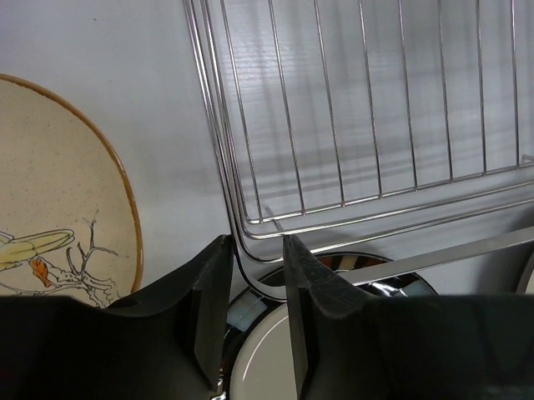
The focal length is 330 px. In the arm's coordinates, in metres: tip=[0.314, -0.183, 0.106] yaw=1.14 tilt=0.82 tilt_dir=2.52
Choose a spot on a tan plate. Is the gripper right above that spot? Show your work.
Tan plate: pixel (71, 242)
Spot straight below the gripper: (238, 216)
Error right in the picture: about -0.112 m
Error up in the picture: about -0.014 m
Picture right, in the arm's axes = (cos(yaw), sin(yaw)) = (cos(1.14), sin(1.14)) = (0.418, 0.909)
Picture up, in the arm's axes = (-sin(yaw), cos(yaw)) = (-0.909, 0.418)
Move = error right * picture right + error up * picture up = -0.112 * (0.418, 0.909) + (-0.014) * (-0.909, 0.418) = (-0.034, -0.108) m
New position = tip + move = (0.314, -0.183) + (-0.034, -0.108) = (0.280, -0.291) m
Length of the move = sqrt((-0.034)^2 + (-0.108)^2) = 0.113 m
Lined up (within 0.02 m)? 0.113 >= 0.02, so no
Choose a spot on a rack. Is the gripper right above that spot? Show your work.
Rack: pixel (347, 106)
Spot straight below the gripper: (238, 216)
Error right in the picture: about 0.083 m
Error up in the picture: about 0.080 m
Picture right, in the arm's axes = (cos(yaw), sin(yaw)) = (cos(1.14), sin(1.14)) = (0.418, 0.909)
Picture up, in the arm's axes = (-sin(yaw), cos(yaw)) = (-0.909, 0.418)
Move = error right * picture right + error up * picture up = 0.083 * (0.418, 0.909) + 0.080 * (-0.909, 0.418) = (-0.038, 0.109) m
New position = tip + move = (0.314, -0.183) + (-0.038, 0.109) = (0.276, -0.074) m
Length of the move = sqrt((-0.038)^2 + 0.109^2) = 0.115 m
Lined up (within 0.02 m)? 0.115 >= 0.02, so no
